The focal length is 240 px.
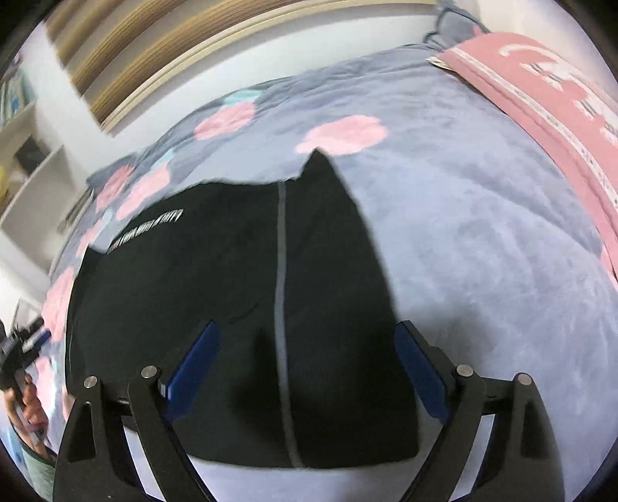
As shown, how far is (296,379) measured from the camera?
0.417 ft

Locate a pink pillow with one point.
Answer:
(549, 100)

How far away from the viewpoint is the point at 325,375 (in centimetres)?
12.6

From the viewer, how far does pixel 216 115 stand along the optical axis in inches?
23.52

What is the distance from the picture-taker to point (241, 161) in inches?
15.57

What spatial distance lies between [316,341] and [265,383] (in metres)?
0.041

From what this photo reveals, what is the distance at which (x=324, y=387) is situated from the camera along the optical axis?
0.122m

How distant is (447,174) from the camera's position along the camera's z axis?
0.767 feet

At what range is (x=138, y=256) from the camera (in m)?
0.200

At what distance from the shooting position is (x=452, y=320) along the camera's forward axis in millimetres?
155

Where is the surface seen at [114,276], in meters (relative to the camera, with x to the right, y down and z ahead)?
(-0.209, 0.021, 0.195)

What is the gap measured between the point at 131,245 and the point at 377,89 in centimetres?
53.1

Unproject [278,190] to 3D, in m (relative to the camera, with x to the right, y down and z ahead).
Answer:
(-0.031, -0.070, 0.246)

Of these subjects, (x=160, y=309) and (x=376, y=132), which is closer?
(x=160, y=309)

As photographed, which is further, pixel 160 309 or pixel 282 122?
pixel 282 122

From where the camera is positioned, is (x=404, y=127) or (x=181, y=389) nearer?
(x=181, y=389)

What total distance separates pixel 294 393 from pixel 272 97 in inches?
26.40

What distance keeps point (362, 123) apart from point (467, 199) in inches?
8.91
